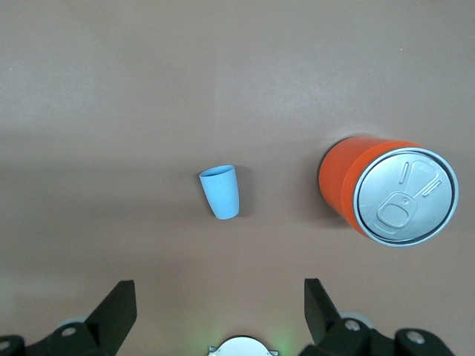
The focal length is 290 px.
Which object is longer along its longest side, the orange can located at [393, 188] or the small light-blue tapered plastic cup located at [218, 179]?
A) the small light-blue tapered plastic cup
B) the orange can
B)
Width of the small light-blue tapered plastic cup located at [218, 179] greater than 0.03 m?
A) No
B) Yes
B)
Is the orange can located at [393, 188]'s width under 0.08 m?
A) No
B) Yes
A)
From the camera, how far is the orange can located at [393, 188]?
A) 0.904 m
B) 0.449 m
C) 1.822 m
B)
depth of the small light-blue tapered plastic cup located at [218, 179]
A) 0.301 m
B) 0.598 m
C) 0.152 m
B)
